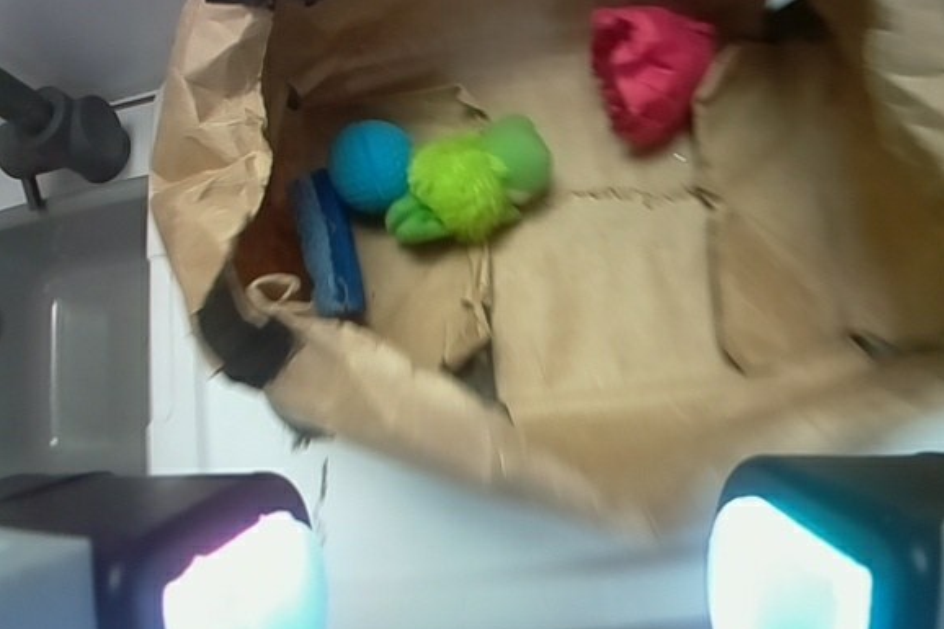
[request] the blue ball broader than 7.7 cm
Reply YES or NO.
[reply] NO
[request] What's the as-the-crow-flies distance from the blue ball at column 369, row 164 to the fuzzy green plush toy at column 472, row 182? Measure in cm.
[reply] roughly 4.5 cm
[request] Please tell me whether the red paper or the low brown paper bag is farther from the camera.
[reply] the red paper
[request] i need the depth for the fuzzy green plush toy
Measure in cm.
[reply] roughly 22.2 cm
